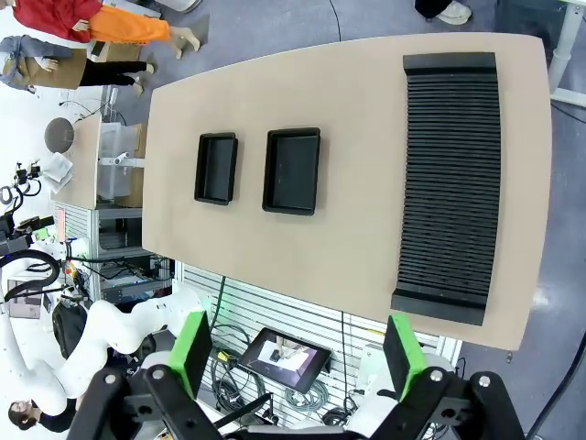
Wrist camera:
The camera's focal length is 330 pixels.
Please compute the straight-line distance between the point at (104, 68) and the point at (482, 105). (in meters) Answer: roughly 2.830 m
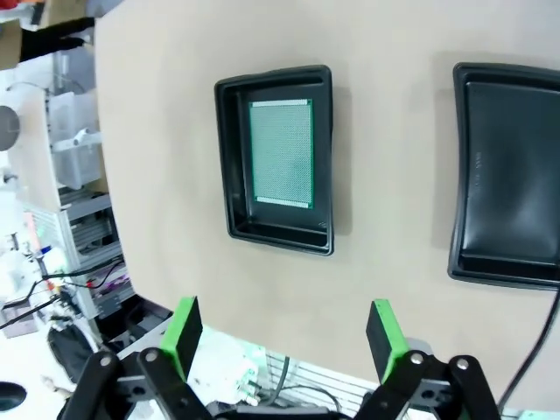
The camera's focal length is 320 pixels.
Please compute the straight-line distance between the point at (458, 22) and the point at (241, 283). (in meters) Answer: roughly 0.419 m
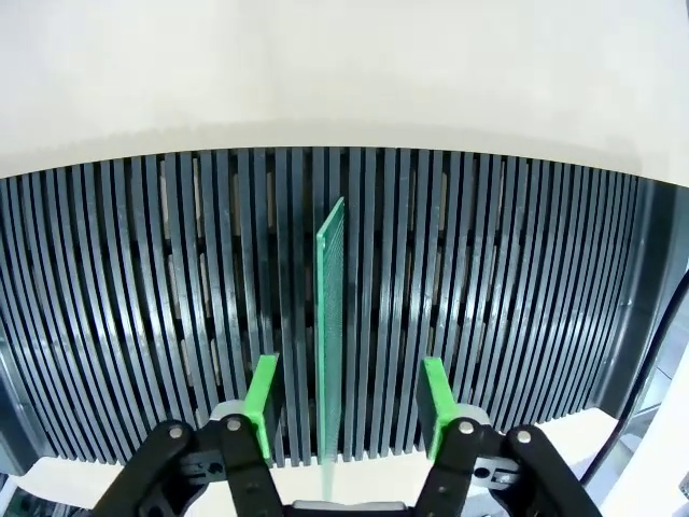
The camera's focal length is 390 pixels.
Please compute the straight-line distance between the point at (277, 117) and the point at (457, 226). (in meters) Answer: roughly 0.102 m
